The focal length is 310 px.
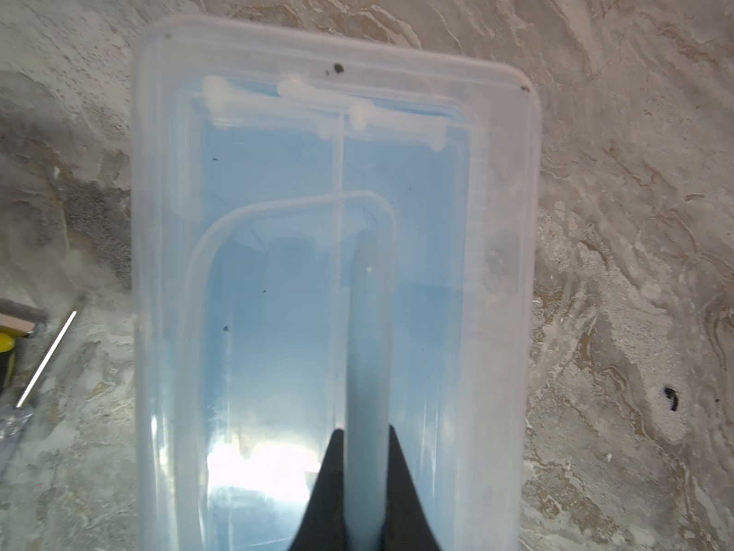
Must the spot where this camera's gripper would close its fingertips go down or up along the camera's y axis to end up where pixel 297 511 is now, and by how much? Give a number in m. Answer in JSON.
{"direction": "down", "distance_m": 0.111}

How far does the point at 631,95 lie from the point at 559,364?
0.230 metres

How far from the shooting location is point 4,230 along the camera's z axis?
7.01 inches

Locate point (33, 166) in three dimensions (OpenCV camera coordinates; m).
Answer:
(-0.206, -0.063, 0.179)

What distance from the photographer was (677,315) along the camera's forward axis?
0.309 m

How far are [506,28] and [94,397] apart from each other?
393 mm

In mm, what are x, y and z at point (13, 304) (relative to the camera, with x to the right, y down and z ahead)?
(-221, 17, 182)

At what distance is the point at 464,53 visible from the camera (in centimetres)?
23.9

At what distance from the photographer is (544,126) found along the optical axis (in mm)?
260

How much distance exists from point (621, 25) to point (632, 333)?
10.01 inches

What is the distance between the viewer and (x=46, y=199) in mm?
182

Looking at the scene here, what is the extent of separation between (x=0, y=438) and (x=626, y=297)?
0.489 meters

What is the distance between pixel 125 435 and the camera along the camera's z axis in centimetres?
20.3

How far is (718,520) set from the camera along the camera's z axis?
0.342m

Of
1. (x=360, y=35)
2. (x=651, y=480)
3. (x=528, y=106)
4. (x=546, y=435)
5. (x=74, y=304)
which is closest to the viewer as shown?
(x=74, y=304)

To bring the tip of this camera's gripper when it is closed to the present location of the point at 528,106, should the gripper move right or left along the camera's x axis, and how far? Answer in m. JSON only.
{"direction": "right", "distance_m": 0.137}

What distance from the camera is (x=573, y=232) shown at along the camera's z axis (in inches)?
10.79

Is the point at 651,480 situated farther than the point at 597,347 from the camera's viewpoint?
Yes

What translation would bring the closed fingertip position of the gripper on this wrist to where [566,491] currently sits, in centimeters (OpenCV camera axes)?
(18.8, 13.6, 19.8)

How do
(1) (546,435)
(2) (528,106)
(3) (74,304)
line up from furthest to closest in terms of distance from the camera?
(1) (546,435) → (2) (528,106) → (3) (74,304)

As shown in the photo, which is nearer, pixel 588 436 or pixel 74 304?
pixel 74 304

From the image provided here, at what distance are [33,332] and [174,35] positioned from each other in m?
0.199

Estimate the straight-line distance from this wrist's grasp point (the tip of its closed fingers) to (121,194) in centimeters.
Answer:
20.6

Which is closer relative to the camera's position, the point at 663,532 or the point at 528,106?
the point at 528,106

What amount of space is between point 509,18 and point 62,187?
1.115 feet

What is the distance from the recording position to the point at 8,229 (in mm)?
178

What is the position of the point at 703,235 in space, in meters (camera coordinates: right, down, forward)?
(0.322, -0.036, 0.309)
